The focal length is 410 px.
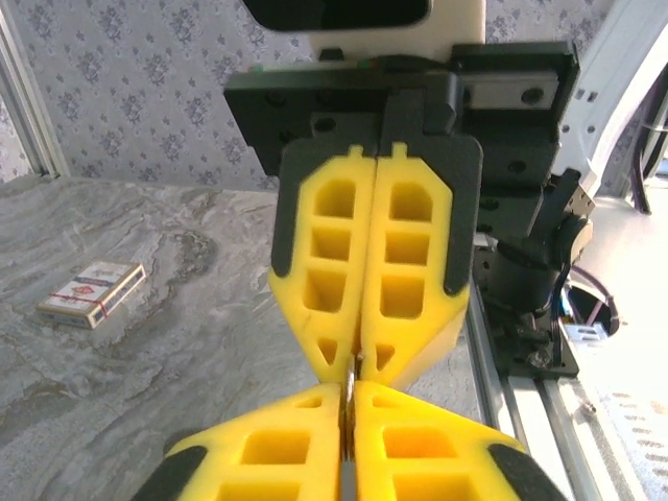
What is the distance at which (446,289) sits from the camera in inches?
3.82

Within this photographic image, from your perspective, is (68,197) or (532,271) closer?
(532,271)

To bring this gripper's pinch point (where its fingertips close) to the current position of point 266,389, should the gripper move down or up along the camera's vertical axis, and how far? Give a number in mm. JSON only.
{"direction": "down", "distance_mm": 79}

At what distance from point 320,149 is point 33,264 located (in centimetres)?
50.7

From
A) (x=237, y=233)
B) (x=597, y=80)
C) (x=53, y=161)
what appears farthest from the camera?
(x=53, y=161)

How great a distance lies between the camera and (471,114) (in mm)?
126

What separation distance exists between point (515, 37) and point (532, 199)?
1.872 feet

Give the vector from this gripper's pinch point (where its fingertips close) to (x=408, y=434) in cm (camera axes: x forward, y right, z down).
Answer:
(-2.1, 1.1, -0.3)

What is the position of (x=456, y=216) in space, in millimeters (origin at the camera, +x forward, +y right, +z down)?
(99, 28, -8)

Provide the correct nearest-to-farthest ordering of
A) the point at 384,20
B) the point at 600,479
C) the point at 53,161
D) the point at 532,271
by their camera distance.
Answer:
the point at 384,20
the point at 600,479
the point at 532,271
the point at 53,161

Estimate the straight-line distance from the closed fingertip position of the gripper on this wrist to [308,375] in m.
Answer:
0.269

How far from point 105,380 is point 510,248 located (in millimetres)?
373

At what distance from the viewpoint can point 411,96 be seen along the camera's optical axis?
10.9 centimetres

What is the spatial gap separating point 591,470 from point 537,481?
0.302 meters

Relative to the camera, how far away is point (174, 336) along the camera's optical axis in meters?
0.384

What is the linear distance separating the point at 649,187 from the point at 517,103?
74.2 centimetres

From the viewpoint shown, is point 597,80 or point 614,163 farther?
point 614,163

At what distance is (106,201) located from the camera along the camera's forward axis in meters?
0.610

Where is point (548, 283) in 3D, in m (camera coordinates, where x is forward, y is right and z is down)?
(0.377, 0.194, 0.030)

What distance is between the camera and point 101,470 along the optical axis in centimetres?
27.8

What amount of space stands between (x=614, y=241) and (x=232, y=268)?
0.503 m

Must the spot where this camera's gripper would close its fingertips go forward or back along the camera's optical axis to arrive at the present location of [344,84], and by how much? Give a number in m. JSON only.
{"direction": "forward", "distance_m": 0.022}

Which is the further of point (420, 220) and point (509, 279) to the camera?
point (509, 279)

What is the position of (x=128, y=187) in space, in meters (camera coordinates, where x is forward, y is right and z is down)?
(0.654, -0.338, -0.103)

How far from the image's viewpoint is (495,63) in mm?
114

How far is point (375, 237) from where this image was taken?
0.102 m

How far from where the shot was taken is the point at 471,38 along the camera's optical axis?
0.113 m
